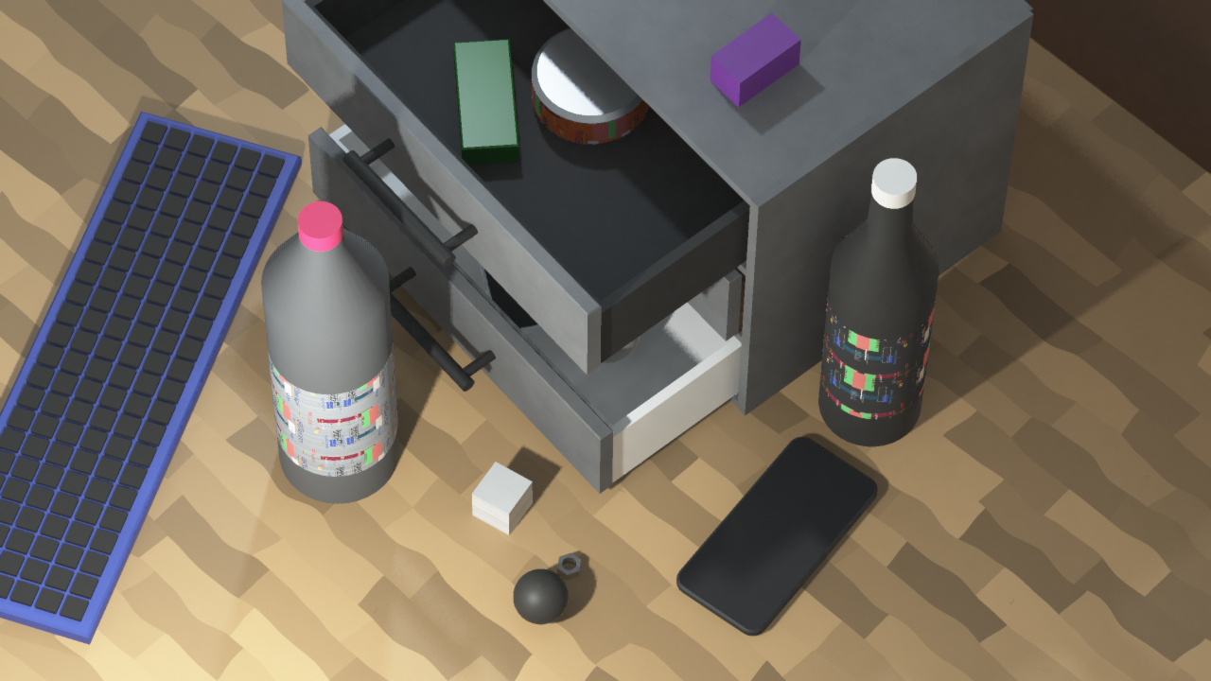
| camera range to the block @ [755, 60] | 10 ft |
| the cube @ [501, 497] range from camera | 11 ft |
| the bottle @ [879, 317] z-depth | 11 ft |
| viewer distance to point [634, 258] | 11 ft |
